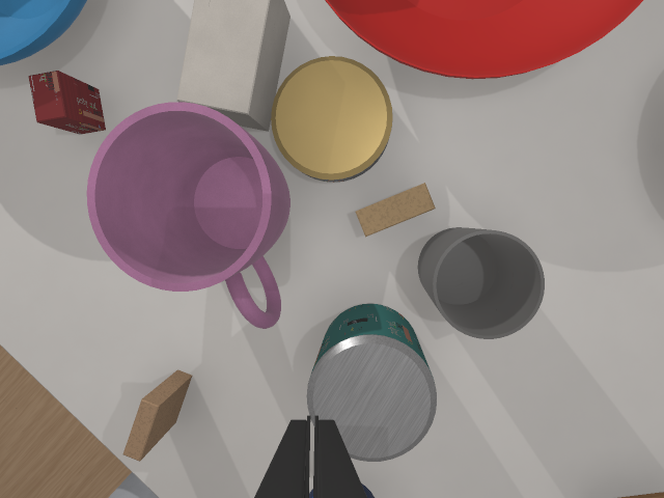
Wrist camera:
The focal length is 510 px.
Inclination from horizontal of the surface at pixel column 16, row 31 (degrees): 37
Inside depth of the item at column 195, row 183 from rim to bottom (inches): 5
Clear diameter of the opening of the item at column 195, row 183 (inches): 4
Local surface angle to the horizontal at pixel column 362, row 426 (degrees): 0
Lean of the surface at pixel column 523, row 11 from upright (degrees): 59
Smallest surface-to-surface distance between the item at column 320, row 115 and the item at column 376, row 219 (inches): 1
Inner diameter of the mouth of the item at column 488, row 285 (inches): 2
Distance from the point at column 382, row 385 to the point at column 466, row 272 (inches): 5
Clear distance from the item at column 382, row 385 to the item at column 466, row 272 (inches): 1
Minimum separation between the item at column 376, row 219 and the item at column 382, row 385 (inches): 2
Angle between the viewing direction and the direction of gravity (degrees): 6
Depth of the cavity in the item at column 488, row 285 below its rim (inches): 4
